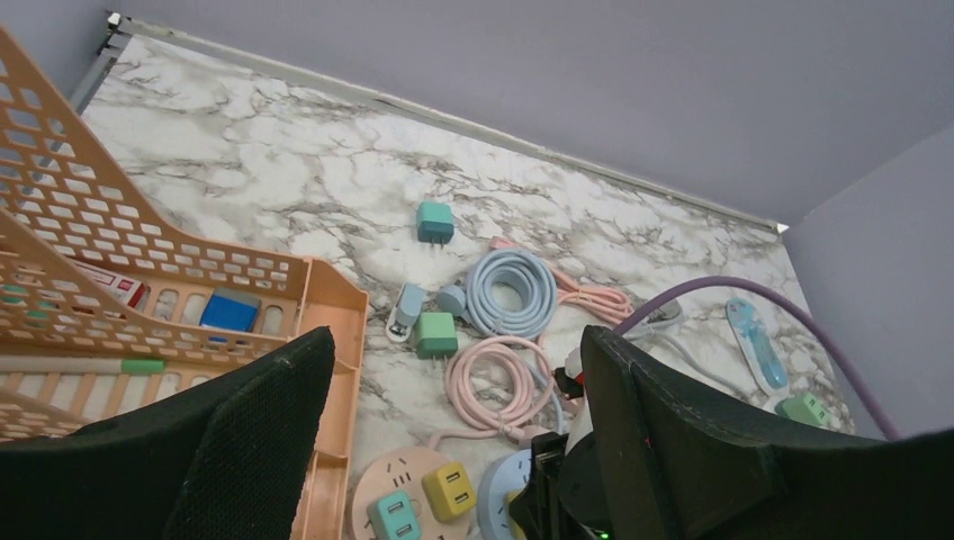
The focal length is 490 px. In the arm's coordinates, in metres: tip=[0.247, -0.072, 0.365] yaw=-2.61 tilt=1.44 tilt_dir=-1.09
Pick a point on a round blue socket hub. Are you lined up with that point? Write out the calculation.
Round blue socket hub: at (507, 473)
Going straight down, the gripper lands at: (321, 494)
Gap right in the image ≈ 0.169 m
Gap up in the image ≈ 0.023 m
Image right, in the arm's axes = (cos(yaw), sin(yaw)) = (cos(-2.61), sin(-2.61)) = (-0.862, -0.507)
Image up, in the arm's axes = (-sin(yaw), cos(yaw)) = (0.507, -0.862)
Move = gap right × image right + gap up × image up = 0.169 × (-0.862, -0.507) + 0.023 × (0.507, -0.862) = (-0.134, -0.106) m
Goal = tip + move = (0.247, -0.072) + (-0.134, -0.106) = (0.113, -0.178) m
Distance to move = √((-0.134)² + (-0.106)²) = 0.171 m
Lined up (within 0.02 m)? 0.171 ≥ 0.02, so no
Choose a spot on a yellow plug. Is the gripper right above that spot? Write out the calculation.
Yellow plug: at (448, 488)
Going straight down, the gripper lands at: (321, 494)
Gap right in the image ≈ 0.094 m
Gap up in the image ≈ -0.001 m
Image right, in the arm's axes = (cos(yaw), sin(yaw)) = (cos(-2.61), sin(-2.61)) = (-0.862, -0.507)
Image up, in the arm's axes = (-sin(yaw), cos(yaw)) = (0.507, -0.862)
Move = gap right × image right + gap up × image up = 0.094 × (-0.862, -0.507) + (-0.001) × (0.507, -0.862) = (-0.082, -0.047) m
Goal = tip + move = (0.247, -0.072) + (-0.082, -0.047) = (0.165, -0.119) m
Distance to move = √((-0.082)² + (-0.047)²) = 0.095 m
Lined up (within 0.02 m)? 0.095 ≥ 0.02, so no
